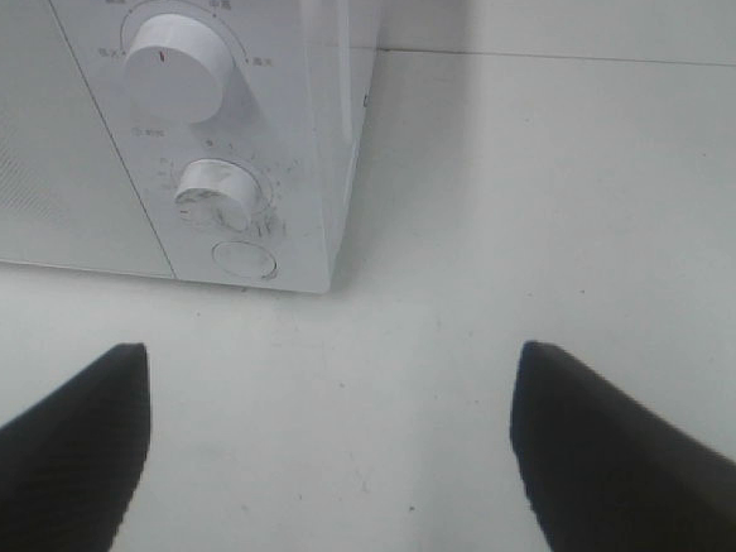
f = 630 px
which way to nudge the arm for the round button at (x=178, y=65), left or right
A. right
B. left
B

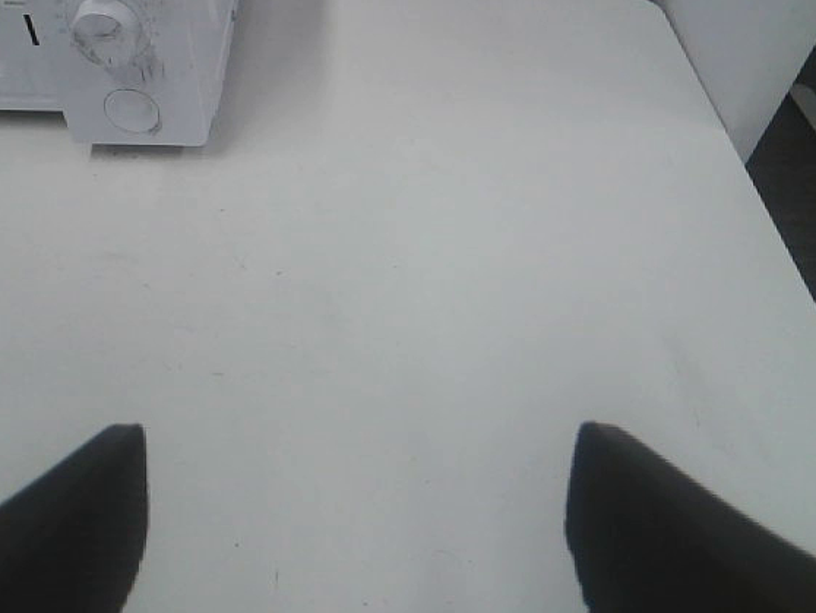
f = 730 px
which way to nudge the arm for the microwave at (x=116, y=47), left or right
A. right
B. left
B

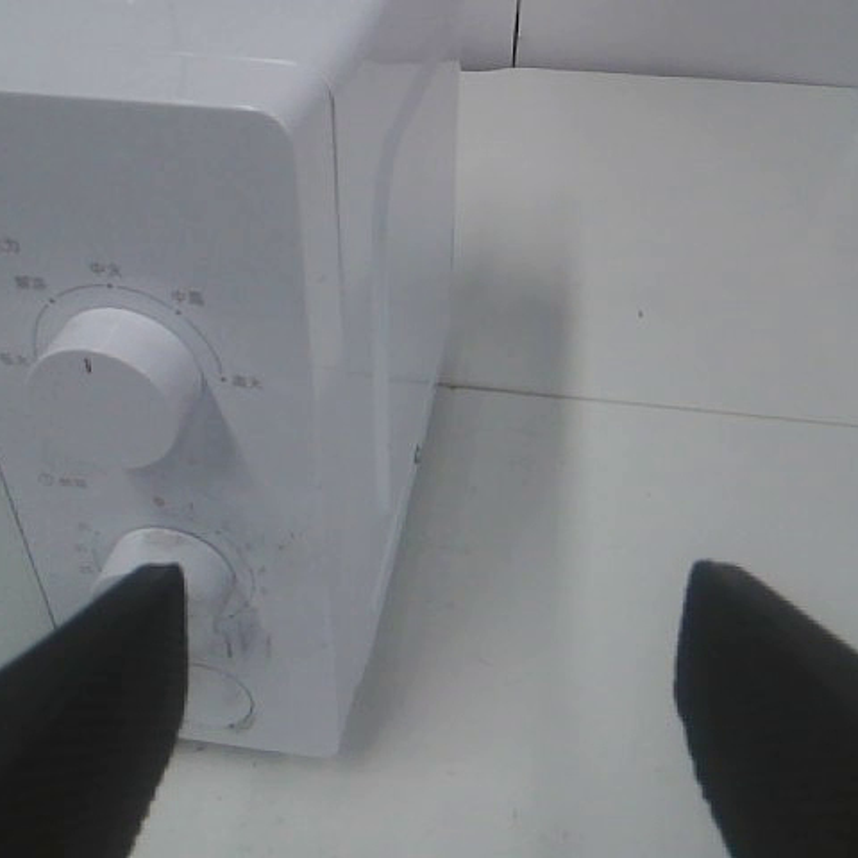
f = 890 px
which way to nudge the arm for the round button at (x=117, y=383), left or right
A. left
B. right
A

